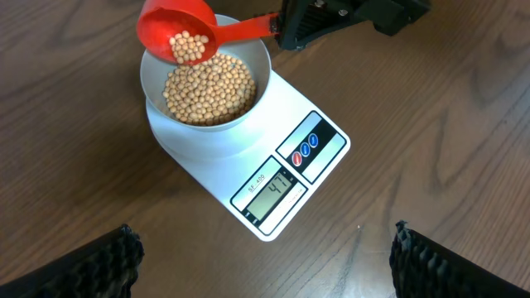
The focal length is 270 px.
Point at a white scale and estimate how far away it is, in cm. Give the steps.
Location: (262, 162)
Edges: (198, 182), (290, 85)
Size in the image = √((290 − 198)² + (182 − 85)²) = 134 px
Real size ≈ 15.1 cm
Depth = focal length × real size / size in the image = 270 × 15.1 / 134 = 30.4 cm
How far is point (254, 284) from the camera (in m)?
0.28
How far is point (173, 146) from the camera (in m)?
0.28
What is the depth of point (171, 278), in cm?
27.4
